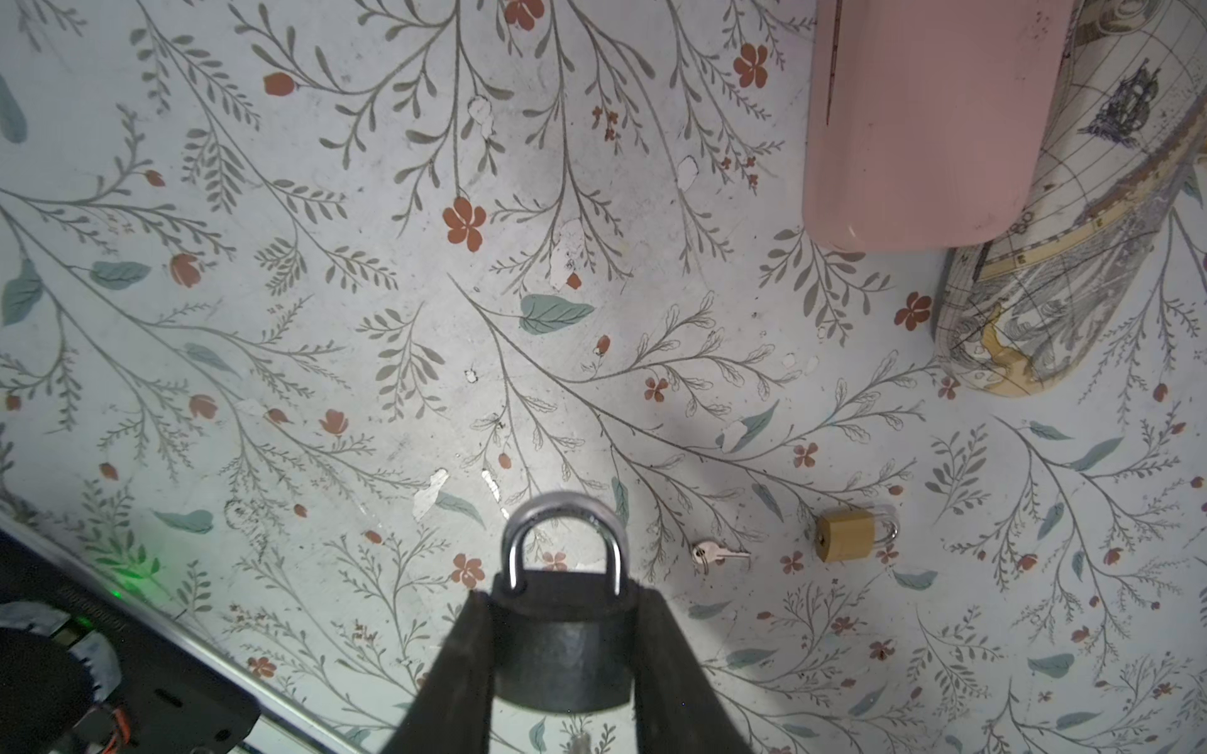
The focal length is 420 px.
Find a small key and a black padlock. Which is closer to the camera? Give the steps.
Small key: at (706, 551), depth ~ 22.9 cm
Black padlock: at (563, 616), depth ~ 8.1 cm
Compare the depths: 8.1 < 22.9
Answer: black padlock
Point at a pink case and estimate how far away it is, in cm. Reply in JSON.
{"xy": [932, 74], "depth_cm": 14.0}
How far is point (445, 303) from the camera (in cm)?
18.3
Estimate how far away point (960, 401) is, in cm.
21.2
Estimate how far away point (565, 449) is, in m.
0.207
